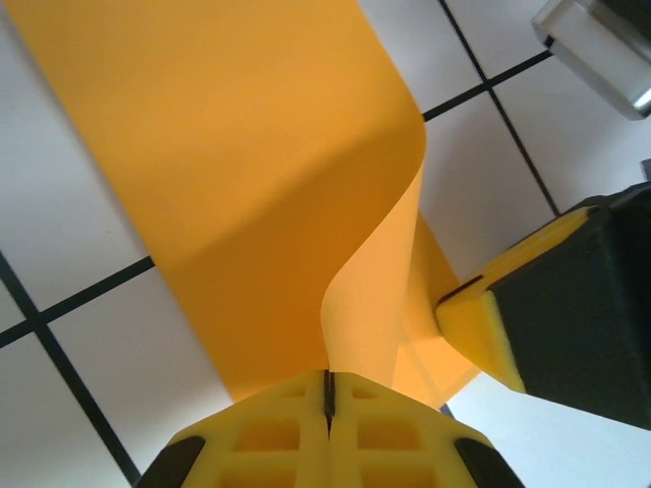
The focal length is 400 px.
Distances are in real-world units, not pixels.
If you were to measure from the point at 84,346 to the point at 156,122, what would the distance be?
76 millimetres

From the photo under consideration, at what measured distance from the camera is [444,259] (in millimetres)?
166

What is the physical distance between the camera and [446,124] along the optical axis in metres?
0.175

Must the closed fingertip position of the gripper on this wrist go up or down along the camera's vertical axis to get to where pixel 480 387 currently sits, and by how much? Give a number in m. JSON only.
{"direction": "down", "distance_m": 0.024}

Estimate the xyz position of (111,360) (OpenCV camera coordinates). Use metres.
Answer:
(-0.065, 0.035, 0.123)

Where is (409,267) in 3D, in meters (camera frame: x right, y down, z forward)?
(0.034, 0.009, 0.159)

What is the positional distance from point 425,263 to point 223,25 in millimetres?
119

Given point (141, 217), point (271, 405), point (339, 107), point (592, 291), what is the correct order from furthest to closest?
point (339, 107)
point (141, 217)
point (592, 291)
point (271, 405)

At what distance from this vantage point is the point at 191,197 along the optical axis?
13.7cm

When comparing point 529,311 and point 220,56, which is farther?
point 220,56

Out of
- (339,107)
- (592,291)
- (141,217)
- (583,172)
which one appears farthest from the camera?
(583,172)

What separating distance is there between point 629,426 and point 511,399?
0.069 m

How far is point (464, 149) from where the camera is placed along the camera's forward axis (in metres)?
0.176

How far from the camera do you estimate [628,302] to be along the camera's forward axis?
4.03 inches

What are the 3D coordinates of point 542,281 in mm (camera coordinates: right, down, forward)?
(62, 10, 112)

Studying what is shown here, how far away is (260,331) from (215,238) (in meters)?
0.036

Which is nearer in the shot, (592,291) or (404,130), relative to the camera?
(592,291)

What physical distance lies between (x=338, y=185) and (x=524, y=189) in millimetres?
92

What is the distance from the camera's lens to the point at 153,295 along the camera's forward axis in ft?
0.424

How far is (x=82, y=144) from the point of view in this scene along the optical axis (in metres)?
0.128

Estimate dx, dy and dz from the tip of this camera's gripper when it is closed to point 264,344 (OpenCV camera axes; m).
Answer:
(-0.022, -0.001, 0.045)

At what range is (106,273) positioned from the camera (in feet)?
0.412

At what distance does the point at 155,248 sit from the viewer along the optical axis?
131mm

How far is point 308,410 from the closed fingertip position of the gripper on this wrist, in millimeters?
22

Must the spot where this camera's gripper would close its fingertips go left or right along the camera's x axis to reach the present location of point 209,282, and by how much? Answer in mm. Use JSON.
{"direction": "left", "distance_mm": 40}

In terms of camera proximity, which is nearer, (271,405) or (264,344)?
(271,405)
